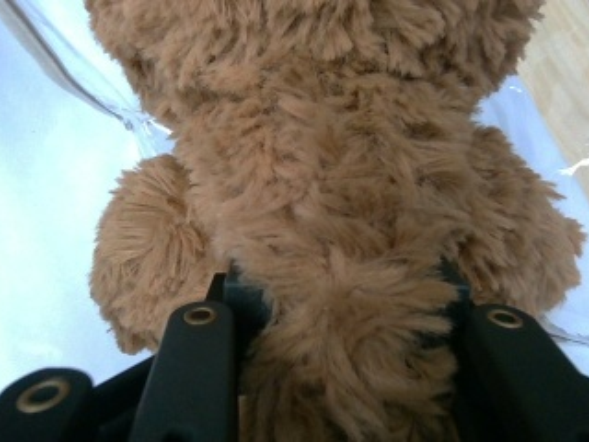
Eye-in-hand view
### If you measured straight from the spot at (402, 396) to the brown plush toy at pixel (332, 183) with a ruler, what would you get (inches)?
1.7

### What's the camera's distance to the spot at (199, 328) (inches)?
2.7

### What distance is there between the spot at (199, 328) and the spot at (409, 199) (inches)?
2.0

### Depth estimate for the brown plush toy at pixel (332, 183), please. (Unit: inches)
3.4

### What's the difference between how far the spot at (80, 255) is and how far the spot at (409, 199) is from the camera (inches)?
7.1

